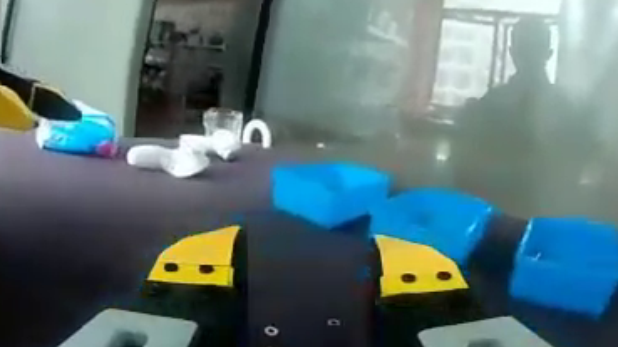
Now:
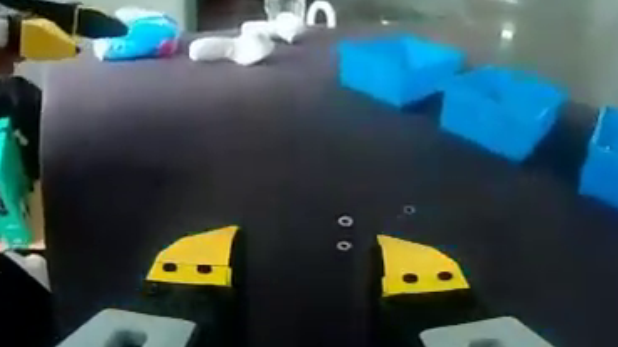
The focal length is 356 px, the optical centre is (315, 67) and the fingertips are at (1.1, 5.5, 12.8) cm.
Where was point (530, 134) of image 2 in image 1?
[459, 248]
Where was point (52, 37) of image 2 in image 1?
[13, 107]
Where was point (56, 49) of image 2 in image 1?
[13, 119]
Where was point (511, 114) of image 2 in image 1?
[441, 230]
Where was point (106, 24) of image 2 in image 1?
[61, 107]
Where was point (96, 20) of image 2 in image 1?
[51, 102]
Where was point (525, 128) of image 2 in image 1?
[454, 242]
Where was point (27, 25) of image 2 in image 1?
out of view
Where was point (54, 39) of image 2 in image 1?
[14, 109]
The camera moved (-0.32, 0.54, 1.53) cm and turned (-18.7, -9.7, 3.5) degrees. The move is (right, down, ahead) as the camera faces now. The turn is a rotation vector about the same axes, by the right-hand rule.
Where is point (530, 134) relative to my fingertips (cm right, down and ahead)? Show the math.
In image 1: (459, 248)
Lens distortion: too large to triangulate
Depth by eye ≈ 30.3 cm
Right of the camera ≈ 21.4 cm
Down from the camera ≈ 6.7 cm
Offset = (right, down, depth) − fingertips = (21.4, 6.7, 30.3) − (1.1, 5.5, 12.8) = (20.3, 1.2, 17.5) cm
Is that point where the fingertips would close? no
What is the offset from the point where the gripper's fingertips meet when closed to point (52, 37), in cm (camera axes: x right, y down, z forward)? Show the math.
In image 1: (13, 107)
Lens distortion: too large to triangulate
Depth by eye ≈ 18.5 cm
Right of the camera ≈ -17.1 cm
Down from the camera ≈ -1.9 cm
Offset = (right, down, depth) − fingertips = (-17.1, -1.9, 18.5) − (1.1, 5.5, 12.8) = (-18.2, -7.4, 5.7) cm
Is that point where the fingertips would close? no
